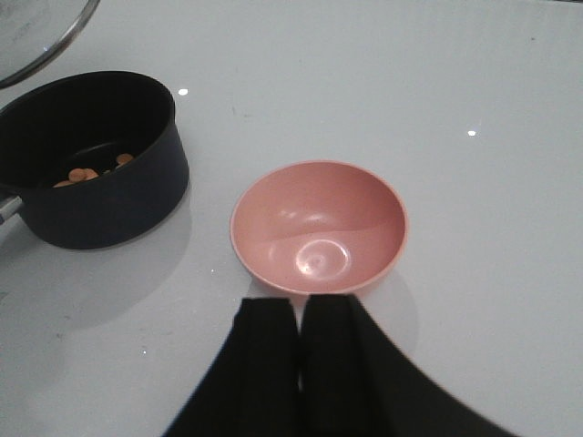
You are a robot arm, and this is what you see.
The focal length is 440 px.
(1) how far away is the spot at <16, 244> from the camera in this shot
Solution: 43.2 centimeters
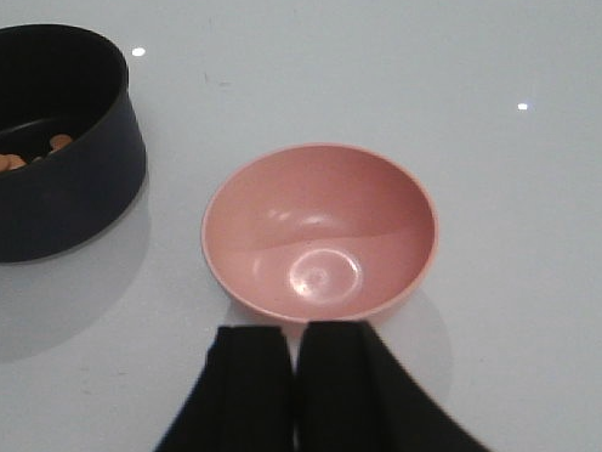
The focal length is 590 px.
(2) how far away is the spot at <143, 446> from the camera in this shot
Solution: 32.7 centimeters
